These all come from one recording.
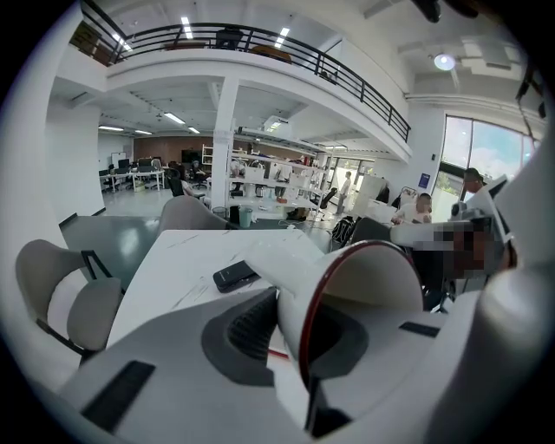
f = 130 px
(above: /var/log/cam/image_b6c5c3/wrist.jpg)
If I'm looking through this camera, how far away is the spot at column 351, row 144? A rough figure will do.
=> 3.9 meters.
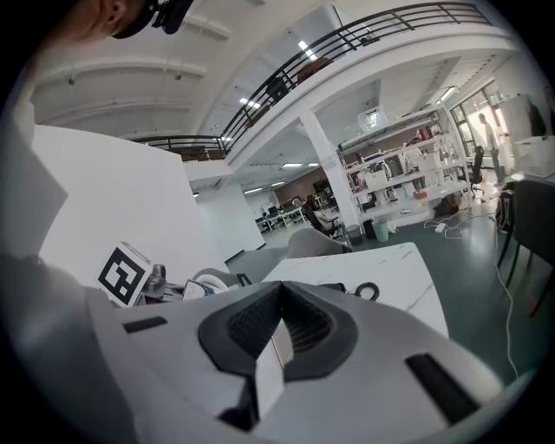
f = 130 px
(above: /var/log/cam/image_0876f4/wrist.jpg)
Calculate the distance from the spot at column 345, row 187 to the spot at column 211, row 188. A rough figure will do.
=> 4.2 meters.
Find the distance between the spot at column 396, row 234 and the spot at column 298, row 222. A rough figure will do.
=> 4.6 meters.
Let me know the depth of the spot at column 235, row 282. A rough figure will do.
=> 1.2 meters.
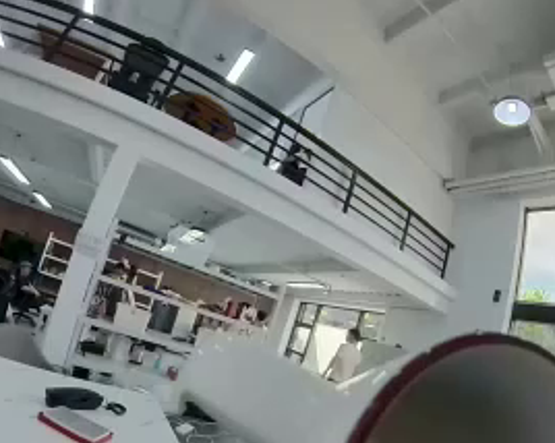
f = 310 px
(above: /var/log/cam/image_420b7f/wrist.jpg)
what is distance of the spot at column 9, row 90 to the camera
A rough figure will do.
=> 2.3 meters.
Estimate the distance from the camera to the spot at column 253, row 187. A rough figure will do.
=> 3.4 meters.
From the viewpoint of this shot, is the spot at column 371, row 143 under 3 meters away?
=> Nope.
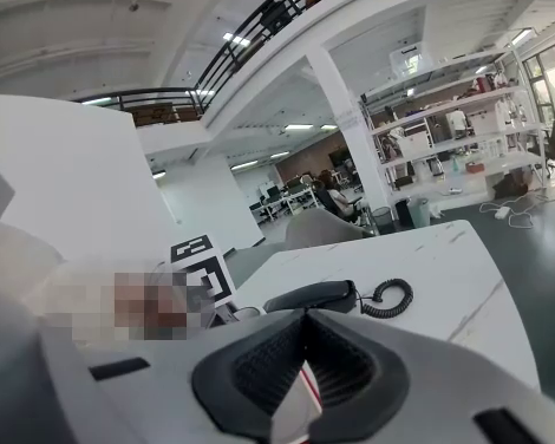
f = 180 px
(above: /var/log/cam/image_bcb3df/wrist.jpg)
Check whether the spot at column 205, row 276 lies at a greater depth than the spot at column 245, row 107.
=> Nope.
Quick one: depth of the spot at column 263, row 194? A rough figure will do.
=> 5.6 meters.
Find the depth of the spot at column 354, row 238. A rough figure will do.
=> 0.9 meters.
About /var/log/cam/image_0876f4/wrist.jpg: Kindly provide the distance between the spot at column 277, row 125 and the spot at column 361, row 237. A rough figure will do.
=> 2.5 meters.
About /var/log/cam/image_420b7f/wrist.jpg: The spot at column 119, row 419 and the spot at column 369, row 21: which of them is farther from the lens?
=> The spot at column 369, row 21.
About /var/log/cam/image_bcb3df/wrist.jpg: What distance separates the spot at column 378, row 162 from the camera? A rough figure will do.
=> 1.8 meters.
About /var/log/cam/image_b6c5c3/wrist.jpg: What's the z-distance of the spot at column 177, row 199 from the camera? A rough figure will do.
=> 0.7 meters.
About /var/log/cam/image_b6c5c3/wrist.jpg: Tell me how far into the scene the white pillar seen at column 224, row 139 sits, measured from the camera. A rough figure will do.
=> 1.7 meters.
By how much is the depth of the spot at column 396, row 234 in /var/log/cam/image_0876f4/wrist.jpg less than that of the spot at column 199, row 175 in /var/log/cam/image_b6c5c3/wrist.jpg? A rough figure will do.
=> 3.2 meters.
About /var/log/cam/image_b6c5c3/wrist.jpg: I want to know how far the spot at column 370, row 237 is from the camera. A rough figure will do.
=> 1.1 meters.
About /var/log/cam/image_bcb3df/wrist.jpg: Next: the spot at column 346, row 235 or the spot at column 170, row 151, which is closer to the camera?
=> The spot at column 346, row 235.
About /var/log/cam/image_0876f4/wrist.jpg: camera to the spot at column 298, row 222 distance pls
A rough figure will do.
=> 6.1 meters.
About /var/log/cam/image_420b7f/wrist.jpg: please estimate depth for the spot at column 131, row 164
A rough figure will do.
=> 2.8 meters.
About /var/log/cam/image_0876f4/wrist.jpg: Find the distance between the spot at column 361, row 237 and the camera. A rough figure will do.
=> 1.9 meters.
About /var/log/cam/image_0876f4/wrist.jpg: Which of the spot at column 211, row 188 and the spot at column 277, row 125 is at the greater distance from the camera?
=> The spot at column 211, row 188.
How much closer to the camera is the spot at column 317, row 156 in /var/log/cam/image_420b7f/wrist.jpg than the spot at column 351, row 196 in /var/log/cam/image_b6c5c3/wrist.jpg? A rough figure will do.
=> 1.0 meters.
